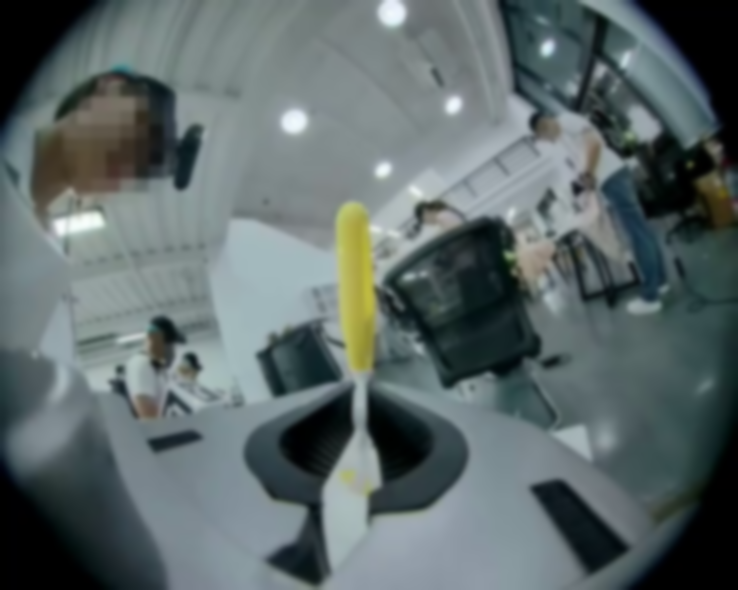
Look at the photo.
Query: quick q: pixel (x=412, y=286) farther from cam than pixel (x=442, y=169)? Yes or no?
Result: No.
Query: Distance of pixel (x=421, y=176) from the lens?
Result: Roughly 16.7 feet.
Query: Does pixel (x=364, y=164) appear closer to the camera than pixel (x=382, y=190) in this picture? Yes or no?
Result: Yes.
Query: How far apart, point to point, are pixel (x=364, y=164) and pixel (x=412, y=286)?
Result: Roughly 18.0 feet.
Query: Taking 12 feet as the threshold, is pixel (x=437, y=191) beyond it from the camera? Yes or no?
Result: Yes.
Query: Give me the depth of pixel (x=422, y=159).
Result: Roughly 15.5 feet.
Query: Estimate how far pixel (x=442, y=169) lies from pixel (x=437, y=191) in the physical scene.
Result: Roughly 2.5 feet.
